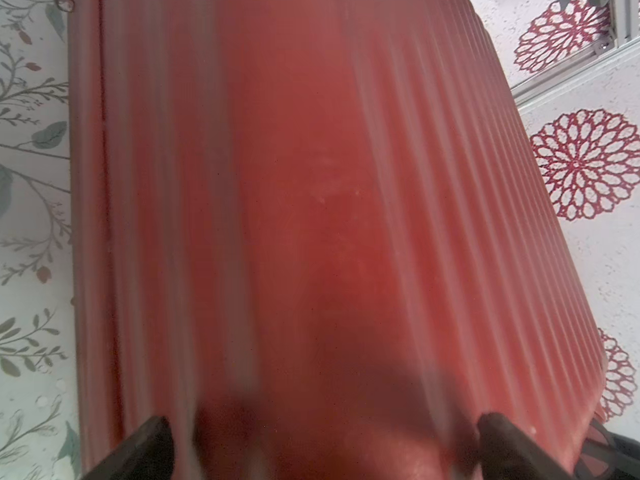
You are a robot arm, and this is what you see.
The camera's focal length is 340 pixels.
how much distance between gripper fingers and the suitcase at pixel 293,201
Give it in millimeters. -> 61 millimeters
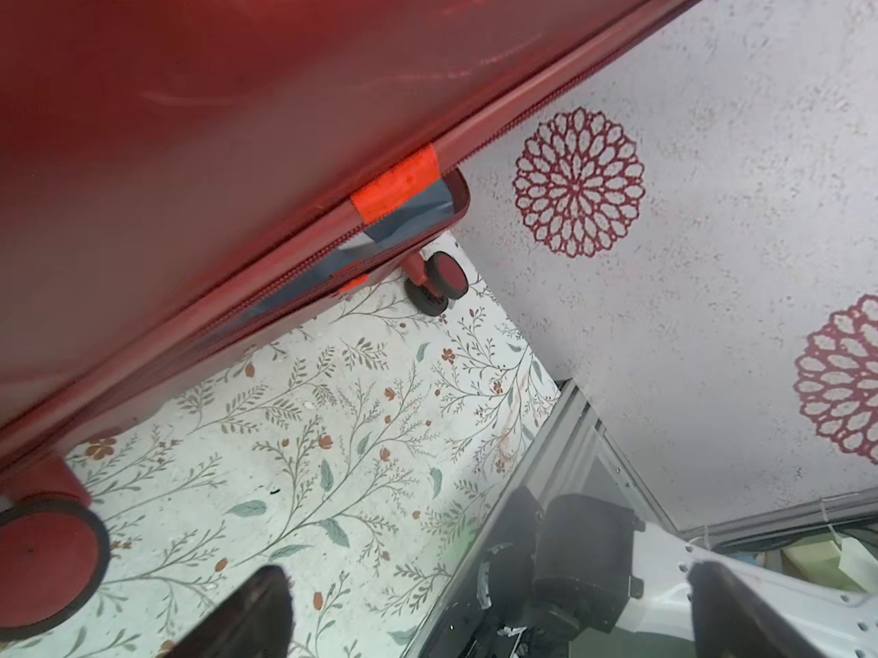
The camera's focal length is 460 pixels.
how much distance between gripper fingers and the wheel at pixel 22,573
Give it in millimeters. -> 268 millimeters
